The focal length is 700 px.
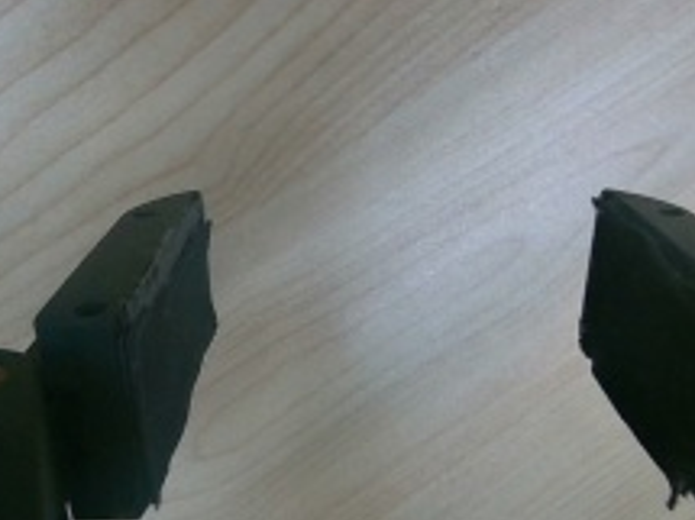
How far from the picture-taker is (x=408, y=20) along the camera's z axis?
178 mm

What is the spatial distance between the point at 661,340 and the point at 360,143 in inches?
4.16

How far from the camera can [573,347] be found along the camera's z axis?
0.650 feet

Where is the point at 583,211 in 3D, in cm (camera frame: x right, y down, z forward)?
(6.5, -1.3, 19.2)

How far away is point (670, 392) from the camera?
0.088m

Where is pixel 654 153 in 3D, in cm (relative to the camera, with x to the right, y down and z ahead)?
(8.5, -3.0, 19.3)

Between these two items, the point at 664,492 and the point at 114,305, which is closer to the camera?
the point at 114,305

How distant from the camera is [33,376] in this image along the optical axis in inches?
2.96

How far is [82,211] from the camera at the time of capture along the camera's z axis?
6.83 inches

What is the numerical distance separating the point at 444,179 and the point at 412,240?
18 millimetres

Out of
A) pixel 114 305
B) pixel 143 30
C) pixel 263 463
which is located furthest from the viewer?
pixel 263 463

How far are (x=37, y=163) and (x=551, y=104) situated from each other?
13.2 centimetres

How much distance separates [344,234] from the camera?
0.184m

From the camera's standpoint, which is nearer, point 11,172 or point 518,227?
point 11,172

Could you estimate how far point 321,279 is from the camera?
18.5cm

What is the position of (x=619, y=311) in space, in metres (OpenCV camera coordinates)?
(0.039, 0.007, 0.101)

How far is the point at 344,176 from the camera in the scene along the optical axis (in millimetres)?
182

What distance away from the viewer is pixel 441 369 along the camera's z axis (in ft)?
0.634

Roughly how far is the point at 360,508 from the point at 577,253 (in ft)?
0.306

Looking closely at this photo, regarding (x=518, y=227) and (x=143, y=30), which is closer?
(x=143, y=30)

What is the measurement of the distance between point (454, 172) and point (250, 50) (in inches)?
2.39

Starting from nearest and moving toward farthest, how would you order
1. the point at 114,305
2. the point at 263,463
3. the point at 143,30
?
the point at 114,305, the point at 143,30, the point at 263,463
